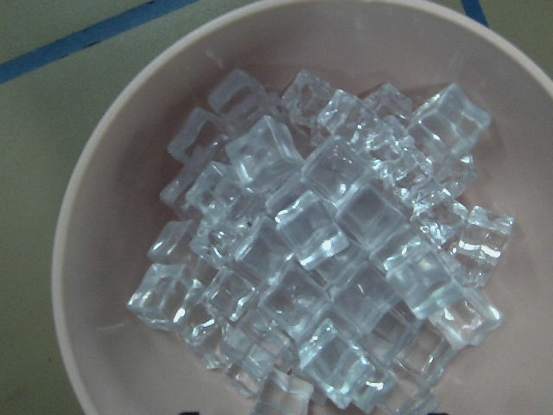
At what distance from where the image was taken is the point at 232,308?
0.19 metres

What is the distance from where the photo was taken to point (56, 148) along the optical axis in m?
0.23

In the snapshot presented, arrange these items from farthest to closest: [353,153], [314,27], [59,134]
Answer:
[59,134] → [353,153] → [314,27]

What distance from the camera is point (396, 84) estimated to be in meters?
0.18

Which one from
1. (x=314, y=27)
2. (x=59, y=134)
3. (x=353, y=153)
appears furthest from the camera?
(x=59, y=134)

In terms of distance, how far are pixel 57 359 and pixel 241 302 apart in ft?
0.42

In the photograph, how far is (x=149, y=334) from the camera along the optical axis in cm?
18.3

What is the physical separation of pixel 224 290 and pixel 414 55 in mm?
130

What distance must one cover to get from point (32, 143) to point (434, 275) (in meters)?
0.22

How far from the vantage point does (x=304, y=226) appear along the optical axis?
17.3 cm

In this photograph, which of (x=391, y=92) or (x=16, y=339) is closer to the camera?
(x=391, y=92)

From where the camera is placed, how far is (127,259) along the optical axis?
0.17 m

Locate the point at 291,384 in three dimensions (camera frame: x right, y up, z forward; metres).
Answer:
(0.007, -0.086, 0.192)

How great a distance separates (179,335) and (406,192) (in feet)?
0.42

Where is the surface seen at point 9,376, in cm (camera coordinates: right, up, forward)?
(-15.6, -9.9, 23.2)

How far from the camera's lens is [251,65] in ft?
0.54

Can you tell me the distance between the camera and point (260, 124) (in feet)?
0.54

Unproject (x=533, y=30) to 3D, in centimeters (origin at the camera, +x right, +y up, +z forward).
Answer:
(15.0, 10.3, 23.3)

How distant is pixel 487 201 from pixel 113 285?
174 millimetres

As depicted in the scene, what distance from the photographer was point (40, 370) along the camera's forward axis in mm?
232

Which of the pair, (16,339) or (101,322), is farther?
(16,339)

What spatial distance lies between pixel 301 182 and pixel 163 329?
9.4 cm

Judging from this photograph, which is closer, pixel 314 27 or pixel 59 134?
pixel 314 27
